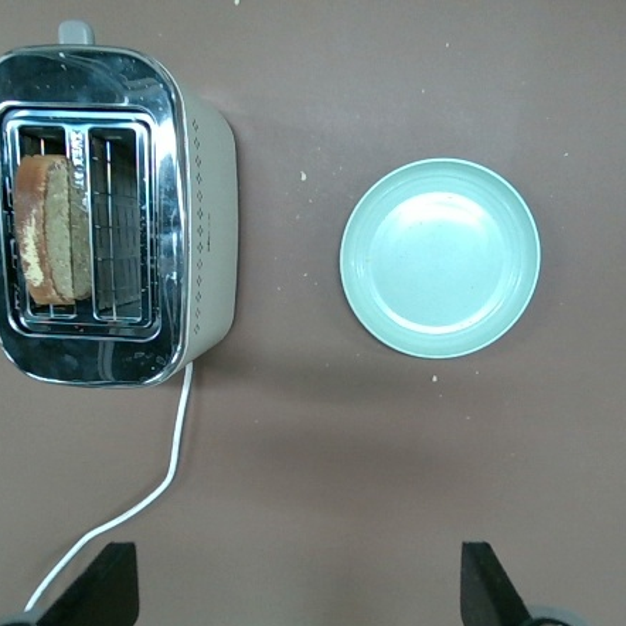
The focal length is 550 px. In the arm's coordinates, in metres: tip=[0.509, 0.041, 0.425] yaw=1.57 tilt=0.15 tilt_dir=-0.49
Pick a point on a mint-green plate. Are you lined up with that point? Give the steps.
Mint-green plate: pixel (439, 247)
Spot straight below the gripper: (355, 315)
Error right in the image: about 0.087 m
Error up in the image: about 0.071 m
Image right, in the arm's axes = (cos(yaw), sin(yaw)) = (cos(1.57), sin(1.57)) = (0.001, 1.000)
Image up, in the arm's axes = (-sin(yaw), cos(yaw)) = (-1.000, 0.001)
Move = error right * image right + error up * image up = 0.087 * (0.001, 1.000) + 0.071 * (-1.000, 0.001) = (-0.071, 0.087) m
Goal = tip + move = (0.509, 0.041) + (-0.071, 0.087) = (0.438, 0.128) m
Length of the move = sqrt((-0.071)^2 + 0.087^2) = 0.112 m
Lined up (within 0.02 m)? 0.112 >= 0.02, so no
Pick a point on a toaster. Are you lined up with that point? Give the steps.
Toaster: pixel (148, 148)
Spot straight below the gripper: (355, 315)
Error right in the image: about -0.139 m
Error up in the image: about 0.151 m
Image right, in the arm's axes = (cos(yaw), sin(yaw)) = (cos(1.57), sin(1.57)) = (0.001, 1.000)
Image up, in the arm's axes = (-sin(yaw), cos(yaw)) = (-1.000, 0.001)
Move = error right * image right + error up * image up = -0.139 * (0.001, 1.000) + 0.151 * (-1.000, 0.001) = (-0.151, -0.139) m
Goal = tip + move = (0.509, 0.041) + (-0.151, -0.139) = (0.358, -0.098) m
Length of the move = sqrt((-0.151)^2 + (-0.139)^2) = 0.205 m
Lined up (within 0.02 m)? 0.205 >= 0.02, so no
